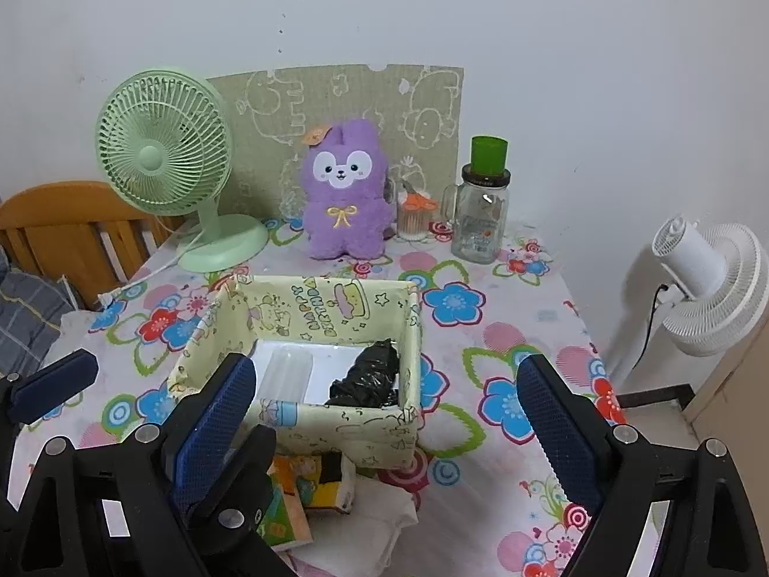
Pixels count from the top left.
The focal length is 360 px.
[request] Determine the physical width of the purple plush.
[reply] 12.2 centimetres
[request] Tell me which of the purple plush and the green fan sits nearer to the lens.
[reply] It's the green fan.
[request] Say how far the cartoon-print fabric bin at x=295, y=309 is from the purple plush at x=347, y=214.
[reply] The distance is about 20.5 centimetres.
